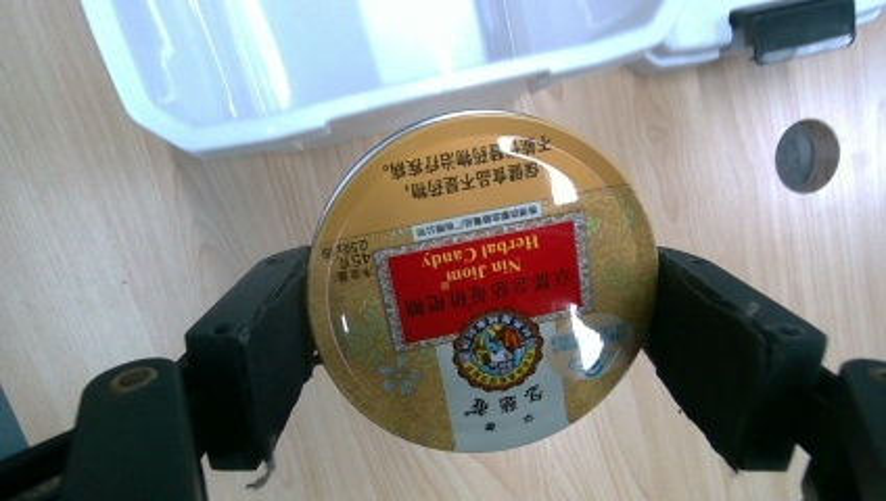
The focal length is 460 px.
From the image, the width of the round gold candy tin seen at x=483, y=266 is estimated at 6.7cm.
